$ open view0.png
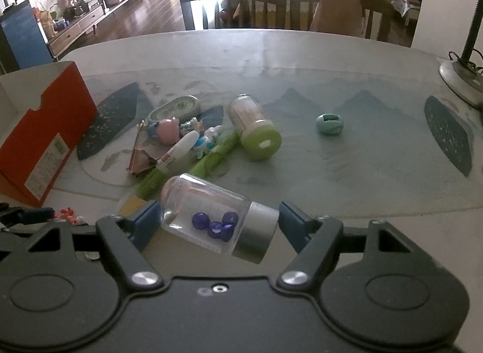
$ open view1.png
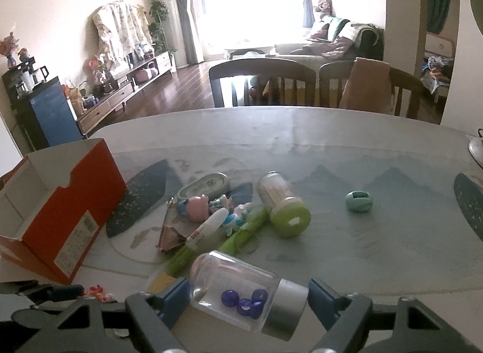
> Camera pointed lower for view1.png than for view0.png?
no
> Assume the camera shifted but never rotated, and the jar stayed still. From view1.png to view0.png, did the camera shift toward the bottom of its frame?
yes
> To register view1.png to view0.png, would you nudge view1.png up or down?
up
